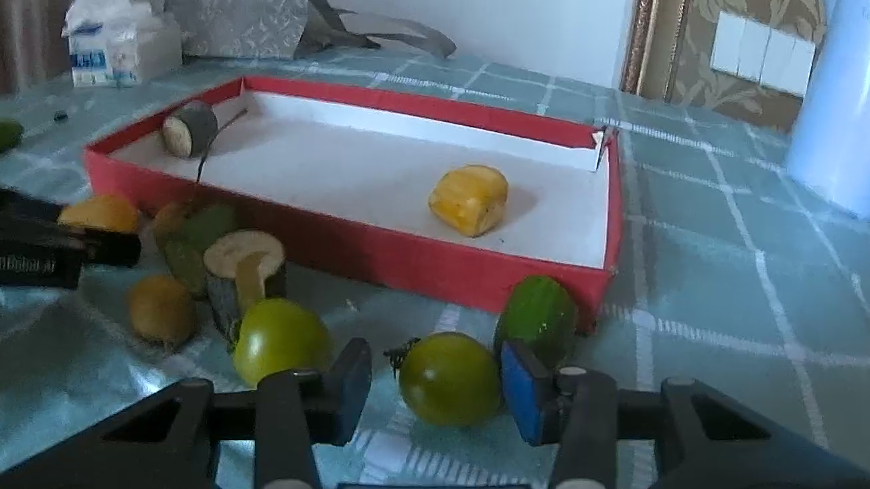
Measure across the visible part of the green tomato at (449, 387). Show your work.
True size ~ 3.1 cm
Edges: (449, 332), (449, 425)
Size in the image = 425 - 332 = 93 px
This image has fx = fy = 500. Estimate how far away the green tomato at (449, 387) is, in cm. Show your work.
Distance = focal length * true size / size in the image = 500 * 3.1 / 93 = 16.7 cm
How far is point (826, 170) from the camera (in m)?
0.395
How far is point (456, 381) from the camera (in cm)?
15.3
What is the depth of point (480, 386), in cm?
15.4
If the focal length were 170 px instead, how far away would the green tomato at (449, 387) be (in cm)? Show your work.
Distance = focal length * true size / size in the image = 170 * 3.1 / 93 = 5.7 cm
